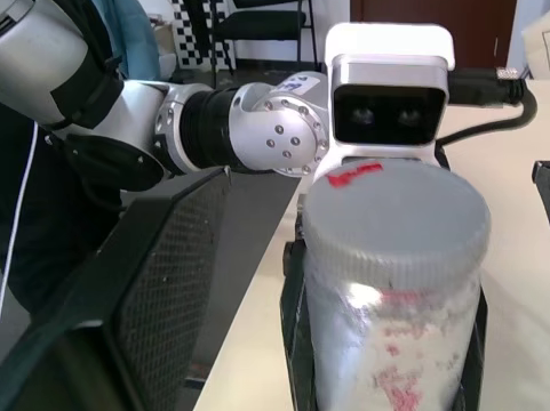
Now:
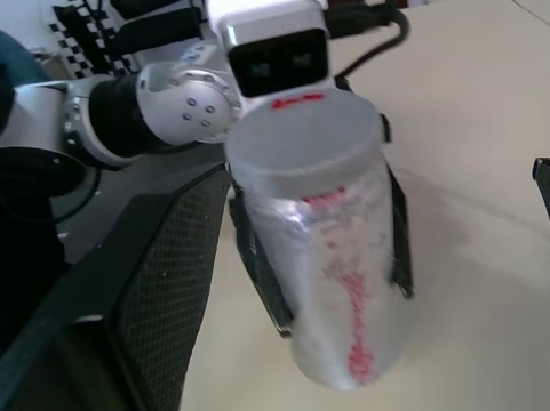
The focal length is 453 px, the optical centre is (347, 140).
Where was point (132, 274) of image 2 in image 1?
on the gripper
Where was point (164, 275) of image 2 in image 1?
on the gripper
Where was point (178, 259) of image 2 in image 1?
on the gripper
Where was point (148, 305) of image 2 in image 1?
on the gripper
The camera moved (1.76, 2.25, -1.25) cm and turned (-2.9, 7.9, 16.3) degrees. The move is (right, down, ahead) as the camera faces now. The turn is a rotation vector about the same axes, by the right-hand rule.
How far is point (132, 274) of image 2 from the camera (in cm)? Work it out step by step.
In image 1: it moves with the camera, so can't triangulate
Depth ≈ 5.8 cm
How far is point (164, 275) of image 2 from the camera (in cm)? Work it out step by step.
In image 1: it moves with the camera, so can't triangulate
Depth ≈ 6.7 cm
